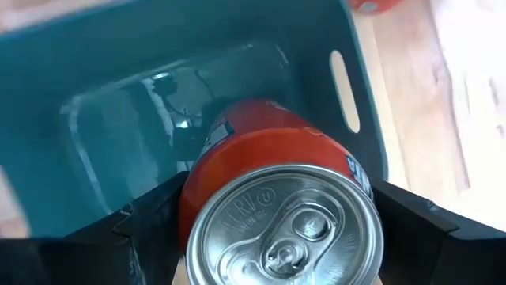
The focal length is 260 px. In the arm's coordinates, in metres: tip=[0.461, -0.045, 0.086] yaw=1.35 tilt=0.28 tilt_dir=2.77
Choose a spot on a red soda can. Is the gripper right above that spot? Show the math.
Red soda can: pixel (269, 197)
Spot straight below the gripper: (277, 185)
Gap right in the picture ~ -0.008 m
Gap up in the picture ~ 0.008 m, ignoring height (the point only appears below the landing spot because of the viewpoint)
Picture right, in the arm's axes = (cos(yaw), sin(yaw)) = (cos(1.35), sin(1.35)) = (0.219, 0.976)
Picture up, in the arm's axes = (-sin(yaw), cos(yaw)) = (-0.976, 0.219)
Move = gap right * picture right + gap up * picture up = -0.008 * (0.219, 0.976) + 0.008 * (-0.976, 0.219) = (-0.010, -0.006) m
Target = tip + move = (0.461, -0.045) + (-0.010, -0.006) = (0.451, -0.051) m
Length of the move = sqrt((-0.010)**2 + (-0.006)**2) = 0.012 m
Lined up (within 0.02 m)? 0.012 < 0.02, so yes
